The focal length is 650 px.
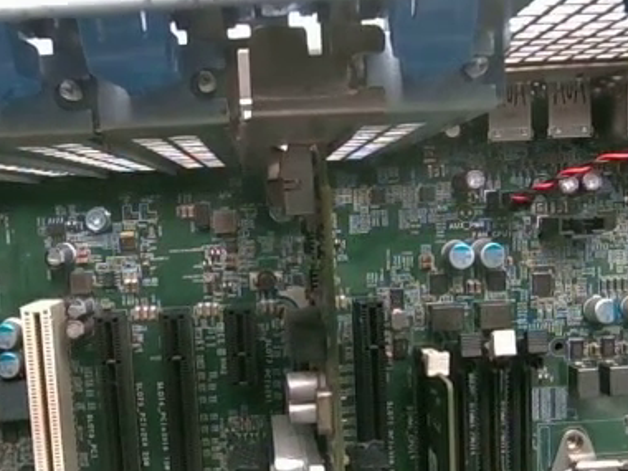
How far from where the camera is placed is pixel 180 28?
0.095 meters

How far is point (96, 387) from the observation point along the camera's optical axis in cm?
20.5

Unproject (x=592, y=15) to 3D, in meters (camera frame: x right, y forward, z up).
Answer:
(0.053, 0.129, 0.042)

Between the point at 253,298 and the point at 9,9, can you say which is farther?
the point at 253,298

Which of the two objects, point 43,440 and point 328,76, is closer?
point 328,76

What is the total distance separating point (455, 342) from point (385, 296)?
0.026 metres

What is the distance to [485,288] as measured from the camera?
0.699 feet

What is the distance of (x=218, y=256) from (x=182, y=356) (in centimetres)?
3.4

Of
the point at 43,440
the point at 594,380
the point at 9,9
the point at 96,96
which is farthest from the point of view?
the point at 594,380

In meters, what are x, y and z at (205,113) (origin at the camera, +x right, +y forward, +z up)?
(-0.016, 0.099, 0.018)

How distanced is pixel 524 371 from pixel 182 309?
11.2 cm

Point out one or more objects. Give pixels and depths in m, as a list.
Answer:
- green motherboard (544, 225): 0.212 m

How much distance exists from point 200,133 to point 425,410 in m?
0.135

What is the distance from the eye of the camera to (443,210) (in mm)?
211

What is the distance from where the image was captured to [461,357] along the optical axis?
0.640ft

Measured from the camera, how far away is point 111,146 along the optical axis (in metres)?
0.116

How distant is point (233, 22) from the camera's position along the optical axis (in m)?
0.096

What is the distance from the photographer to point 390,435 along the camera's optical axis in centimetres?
21.3
